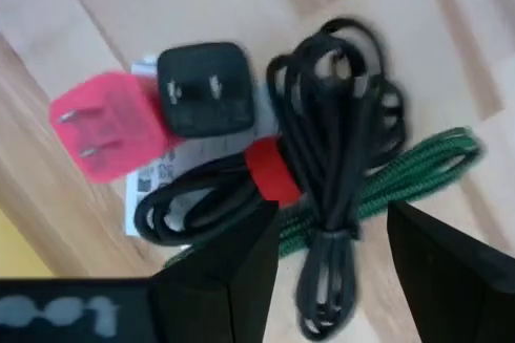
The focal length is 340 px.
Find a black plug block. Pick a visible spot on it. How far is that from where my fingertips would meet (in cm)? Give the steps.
Where the fingertips would meet: pixel (337, 216), depth ≈ 11.0 cm
Black plug block: pixel (204, 76), depth ≈ 11.5 cm
Ahead = object depth − fingertip depth = 11.5 − 11.0 = 0.5 cm
Right of the fingertips ≈ -4.4 cm
Down from the fingertips ≈ -4.7 cm
Total distance = √(ahead² + right² + down²) = √(0.5² + (-4.4)² + (-4.7)²) = 6.5 cm
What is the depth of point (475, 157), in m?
0.17
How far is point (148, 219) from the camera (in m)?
0.15
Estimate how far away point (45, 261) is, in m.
0.20
